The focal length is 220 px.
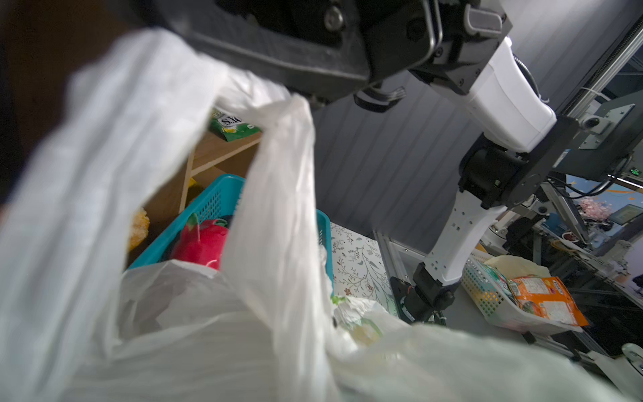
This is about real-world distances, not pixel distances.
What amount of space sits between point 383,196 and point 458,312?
388 millimetres

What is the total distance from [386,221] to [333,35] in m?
0.774

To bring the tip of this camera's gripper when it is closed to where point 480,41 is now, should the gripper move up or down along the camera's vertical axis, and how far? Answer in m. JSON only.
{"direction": "up", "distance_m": 0.166}

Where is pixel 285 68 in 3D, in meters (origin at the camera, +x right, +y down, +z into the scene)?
(-0.011, -0.038, 0.070)

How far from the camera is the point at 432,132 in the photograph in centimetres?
67.5

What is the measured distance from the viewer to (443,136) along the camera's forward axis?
68.0cm

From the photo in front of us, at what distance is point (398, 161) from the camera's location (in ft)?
2.352

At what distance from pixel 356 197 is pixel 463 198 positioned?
40.2cm

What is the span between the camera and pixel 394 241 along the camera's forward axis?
33.17 inches

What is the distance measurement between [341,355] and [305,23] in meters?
0.119

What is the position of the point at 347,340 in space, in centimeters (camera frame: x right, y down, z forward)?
(1.1, 5.3, 9.1)

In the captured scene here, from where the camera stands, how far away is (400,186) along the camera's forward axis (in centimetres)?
75.4

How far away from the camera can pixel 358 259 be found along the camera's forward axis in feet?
2.130

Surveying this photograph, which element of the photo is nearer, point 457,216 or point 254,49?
point 254,49

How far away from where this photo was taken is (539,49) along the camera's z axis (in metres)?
0.575

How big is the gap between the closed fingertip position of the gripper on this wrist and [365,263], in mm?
580

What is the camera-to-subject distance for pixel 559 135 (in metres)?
0.282

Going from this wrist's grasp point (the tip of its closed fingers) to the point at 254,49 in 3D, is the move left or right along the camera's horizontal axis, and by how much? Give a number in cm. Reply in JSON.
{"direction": "left", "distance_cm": 1.7}

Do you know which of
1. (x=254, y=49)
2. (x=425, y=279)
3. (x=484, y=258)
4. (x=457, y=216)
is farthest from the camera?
(x=484, y=258)

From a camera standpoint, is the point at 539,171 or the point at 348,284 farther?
the point at 348,284

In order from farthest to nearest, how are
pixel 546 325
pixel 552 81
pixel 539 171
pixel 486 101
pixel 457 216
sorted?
pixel 546 325 → pixel 552 81 → pixel 457 216 → pixel 539 171 → pixel 486 101

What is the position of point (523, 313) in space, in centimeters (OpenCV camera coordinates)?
(56.7, 29.4, 63.0)

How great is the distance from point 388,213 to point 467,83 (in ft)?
2.059

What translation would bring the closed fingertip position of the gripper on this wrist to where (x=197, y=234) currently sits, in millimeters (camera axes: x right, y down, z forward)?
(-161, -11, 200)

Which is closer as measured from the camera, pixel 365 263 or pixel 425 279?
pixel 425 279

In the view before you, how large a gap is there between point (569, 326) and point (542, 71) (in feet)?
2.245

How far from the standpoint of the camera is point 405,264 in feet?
2.454
